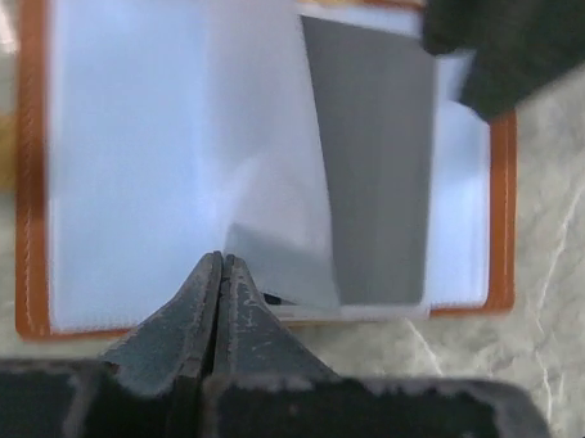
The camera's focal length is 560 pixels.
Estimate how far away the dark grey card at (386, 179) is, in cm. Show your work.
Real span ≈ 9.0 cm
Edge pixels: (366, 28), (403, 303)
Span in pixels = sqrt((403 - 366)^2 + (303 - 28)^2) = 277 px
Depth = focal length * real span / span in pixels = 560 * 9.0 / 277 = 18.2 cm
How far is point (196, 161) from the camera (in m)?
0.171
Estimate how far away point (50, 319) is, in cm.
15.8
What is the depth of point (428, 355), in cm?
19.0
